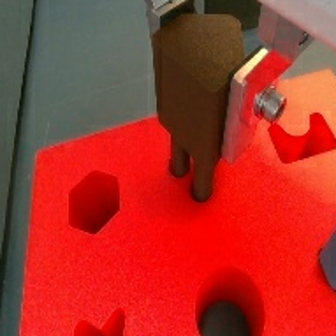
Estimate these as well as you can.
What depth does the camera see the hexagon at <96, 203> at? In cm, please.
19.6 cm
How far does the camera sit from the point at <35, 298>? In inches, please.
5.9 in
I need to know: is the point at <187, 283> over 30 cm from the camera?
no
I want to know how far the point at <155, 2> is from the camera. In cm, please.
12.8 cm
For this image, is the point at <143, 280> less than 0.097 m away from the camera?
no
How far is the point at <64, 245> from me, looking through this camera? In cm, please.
16.0 cm
